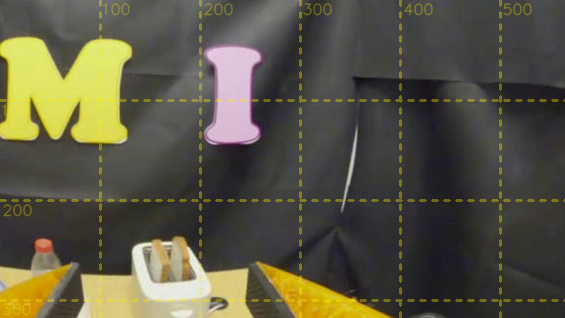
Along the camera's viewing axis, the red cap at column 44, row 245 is 43.5 centimetres out.
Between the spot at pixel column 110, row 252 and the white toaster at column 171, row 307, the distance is 41.7 centimetres.
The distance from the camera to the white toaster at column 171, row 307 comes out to 48.0 centimetres.
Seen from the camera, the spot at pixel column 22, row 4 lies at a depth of 55.9 centimetres.
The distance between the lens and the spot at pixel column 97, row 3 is 66.3 centimetres.
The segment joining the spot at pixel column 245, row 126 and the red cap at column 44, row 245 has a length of 61.7 centimetres.
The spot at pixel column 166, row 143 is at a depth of 81.6 centimetres.
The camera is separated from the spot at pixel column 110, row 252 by 78.8 centimetres.
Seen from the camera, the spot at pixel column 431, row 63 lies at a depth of 79.4 centimetres.
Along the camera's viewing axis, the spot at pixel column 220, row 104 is 86.5 centimetres out.
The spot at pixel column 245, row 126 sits 91.0 centimetres from the camera.
